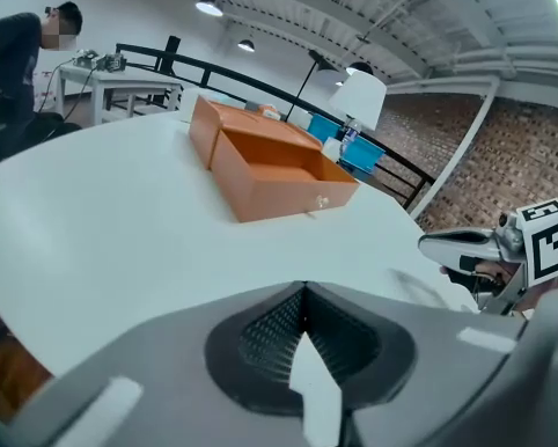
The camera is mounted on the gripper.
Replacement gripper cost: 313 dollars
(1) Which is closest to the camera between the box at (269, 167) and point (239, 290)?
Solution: point (239, 290)
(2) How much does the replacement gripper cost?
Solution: 313 dollars
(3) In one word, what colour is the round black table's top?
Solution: White
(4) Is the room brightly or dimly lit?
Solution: Brightly lit
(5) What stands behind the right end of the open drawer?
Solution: A lamp with a white shade
